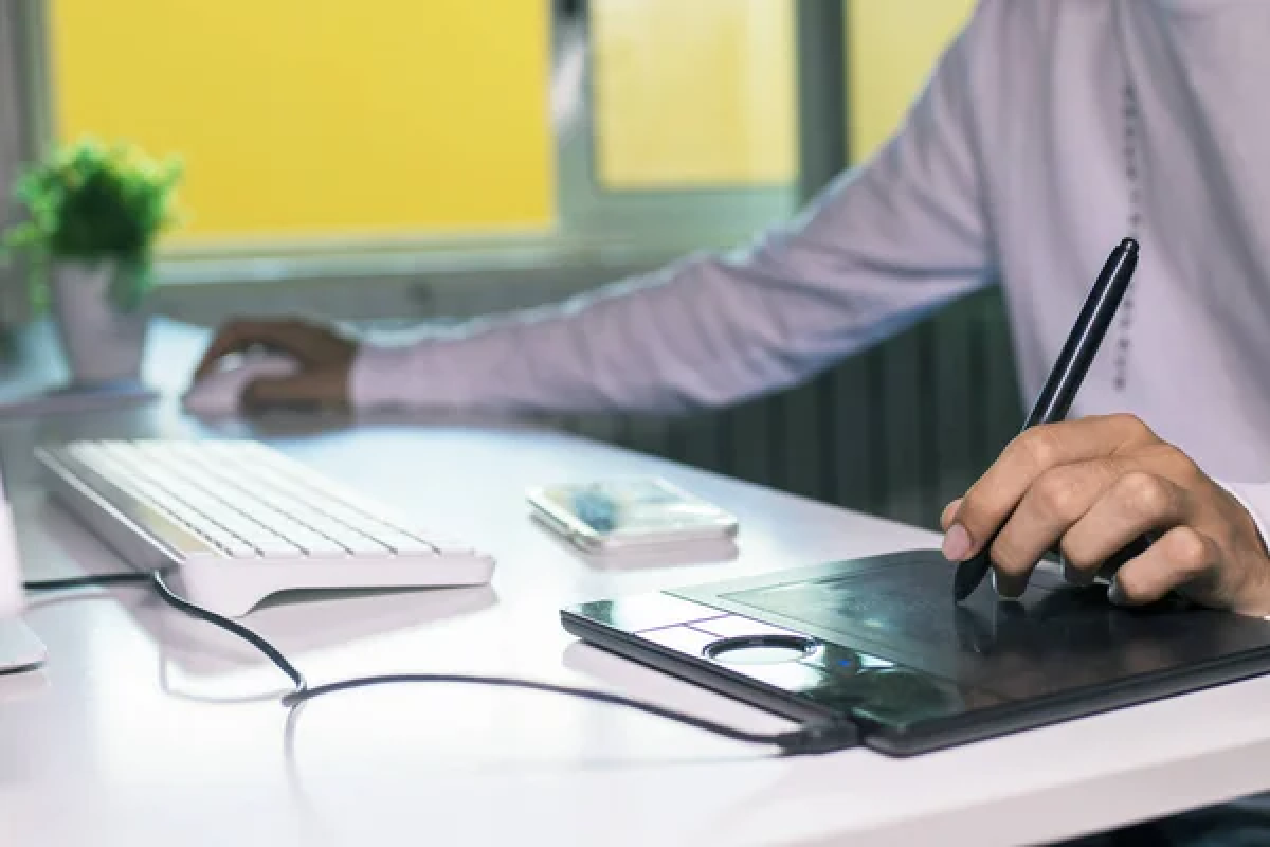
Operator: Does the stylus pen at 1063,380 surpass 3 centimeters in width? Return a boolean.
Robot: false
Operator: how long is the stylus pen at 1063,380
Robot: The estimated length of the stylus pen at 1063,380 is 14.8 centimeters.
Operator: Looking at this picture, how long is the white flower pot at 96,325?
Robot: The length of the white flower pot at 96,325 is about 8.4 centimeters.
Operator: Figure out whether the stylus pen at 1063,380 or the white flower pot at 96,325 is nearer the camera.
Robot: In this photo, of the white flower pot at 96,325 and the stylus pen at 1063,380, the one closer to the camera is the stylus pen.
